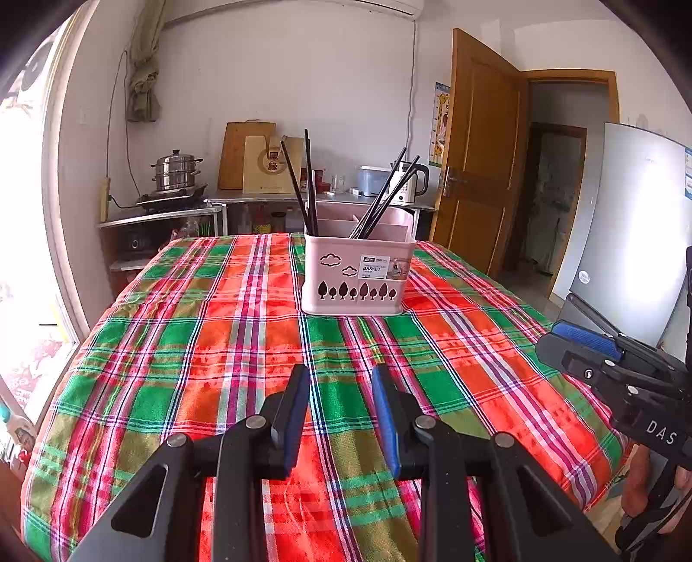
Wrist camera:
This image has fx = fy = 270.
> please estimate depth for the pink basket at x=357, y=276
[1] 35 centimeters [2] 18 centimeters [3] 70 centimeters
1
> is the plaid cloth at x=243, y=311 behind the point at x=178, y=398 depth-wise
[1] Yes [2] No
1
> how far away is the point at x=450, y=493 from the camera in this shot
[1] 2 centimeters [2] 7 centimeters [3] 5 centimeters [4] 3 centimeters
3
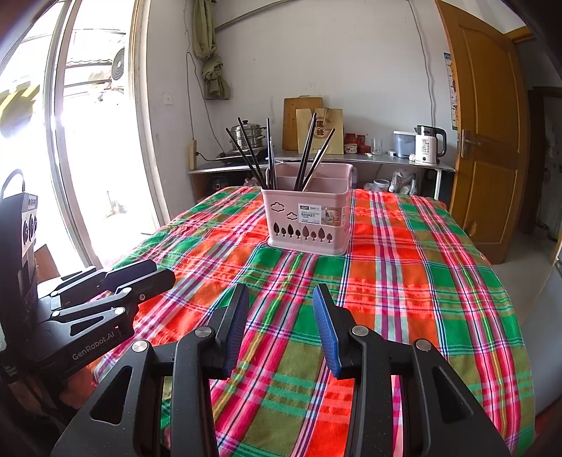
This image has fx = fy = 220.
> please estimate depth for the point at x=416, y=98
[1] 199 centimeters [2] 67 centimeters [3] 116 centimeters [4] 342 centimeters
3
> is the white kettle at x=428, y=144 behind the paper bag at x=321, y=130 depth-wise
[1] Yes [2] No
2
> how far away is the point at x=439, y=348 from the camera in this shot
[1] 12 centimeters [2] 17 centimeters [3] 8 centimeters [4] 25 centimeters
2
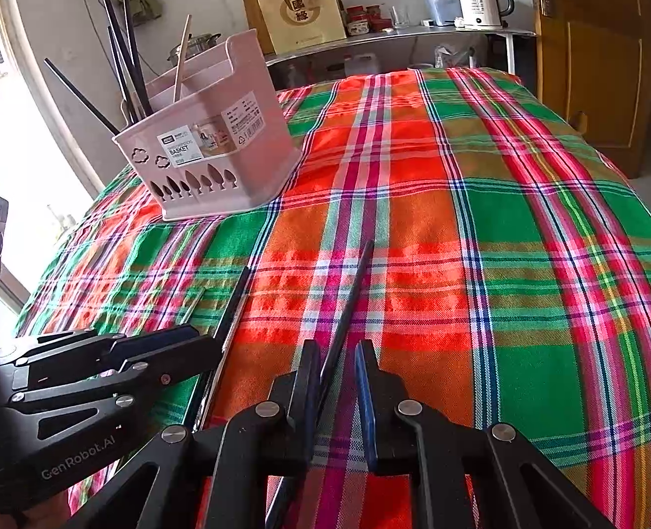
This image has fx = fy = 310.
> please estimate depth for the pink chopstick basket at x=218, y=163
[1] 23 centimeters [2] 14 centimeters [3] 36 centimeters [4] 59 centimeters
1
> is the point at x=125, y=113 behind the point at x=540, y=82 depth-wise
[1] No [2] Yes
1
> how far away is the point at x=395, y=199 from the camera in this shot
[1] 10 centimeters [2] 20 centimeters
2
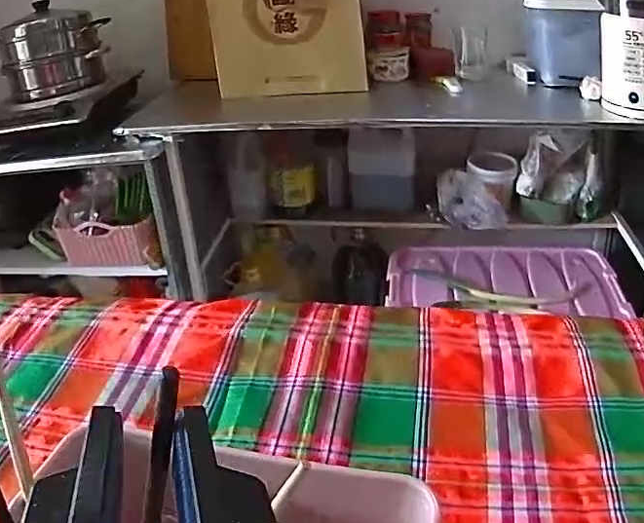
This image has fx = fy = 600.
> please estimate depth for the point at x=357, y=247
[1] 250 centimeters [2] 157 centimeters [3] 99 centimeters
2
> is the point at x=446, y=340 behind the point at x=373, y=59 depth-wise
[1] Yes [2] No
2
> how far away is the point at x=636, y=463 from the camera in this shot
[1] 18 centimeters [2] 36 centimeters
2
